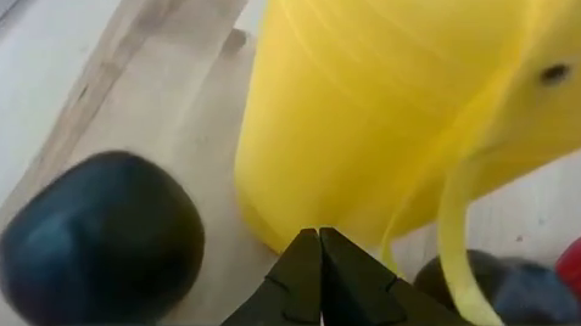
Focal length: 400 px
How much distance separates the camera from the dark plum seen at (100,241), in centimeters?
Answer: Around 9.8 cm.
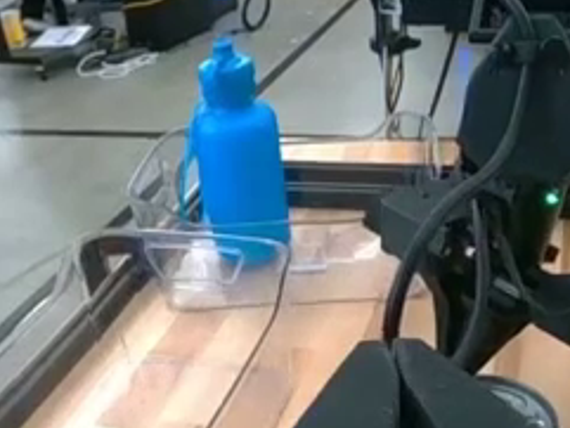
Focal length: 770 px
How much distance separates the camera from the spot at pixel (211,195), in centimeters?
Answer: Around 67.4 cm.
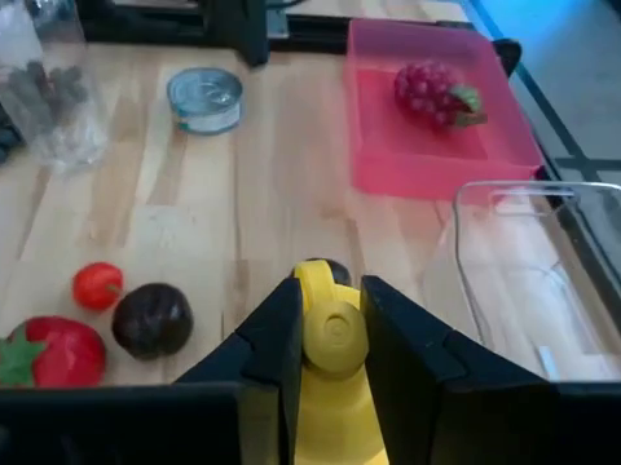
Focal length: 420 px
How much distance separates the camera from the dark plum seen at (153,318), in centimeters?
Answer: Around 29.2 cm.
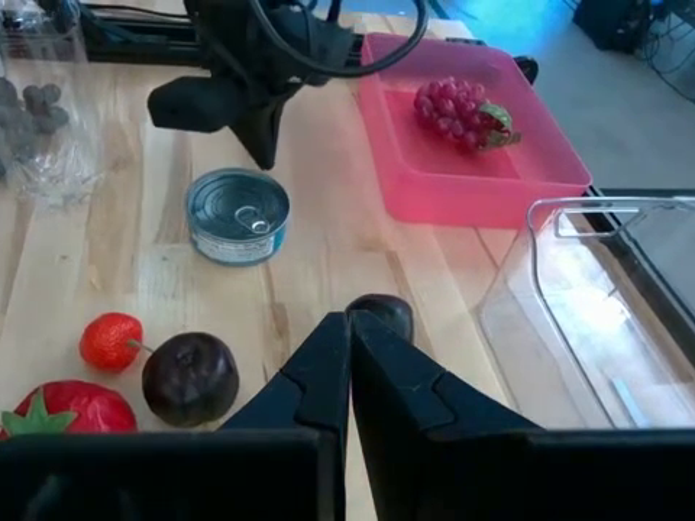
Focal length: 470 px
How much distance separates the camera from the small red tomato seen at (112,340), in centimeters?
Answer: Around 28.9 cm.
